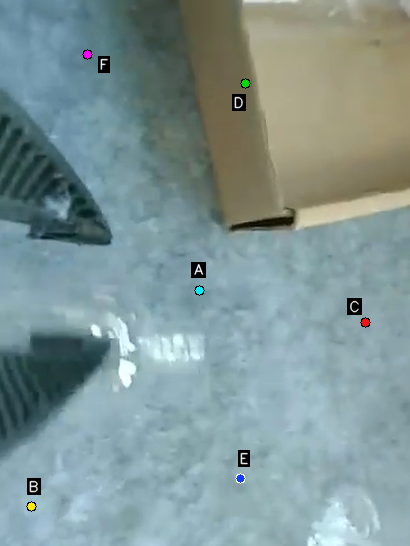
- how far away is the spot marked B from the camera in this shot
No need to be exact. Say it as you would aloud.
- Sixteen centimetres.
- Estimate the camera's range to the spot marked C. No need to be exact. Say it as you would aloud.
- Twenty-two centimetres.
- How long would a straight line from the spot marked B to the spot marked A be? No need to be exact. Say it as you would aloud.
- Nine centimetres.
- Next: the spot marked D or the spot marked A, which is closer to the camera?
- The spot marked D.
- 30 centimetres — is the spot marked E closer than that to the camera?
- Yes.
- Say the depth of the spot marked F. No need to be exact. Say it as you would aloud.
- Seventeen centimetres.
